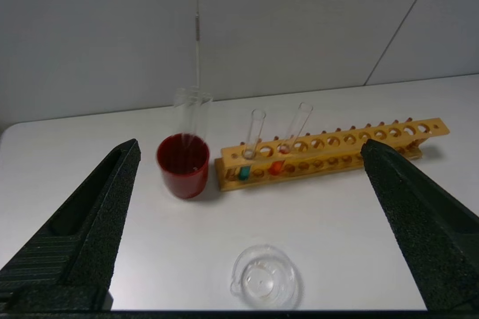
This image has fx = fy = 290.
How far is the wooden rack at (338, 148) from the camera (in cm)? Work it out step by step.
True size ≈ 42.7 cm
Opposite edges: (216, 170), (449, 130)
Size in the image = √((449 − 216)² + (170 − 130)²) = 236 px
Depth = focal length × true size ÷ size in the image = 290 × 42.7 ÷ 236 = 52.5 cm
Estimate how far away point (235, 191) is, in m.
0.523
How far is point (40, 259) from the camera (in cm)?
6.8
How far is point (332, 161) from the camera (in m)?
0.555
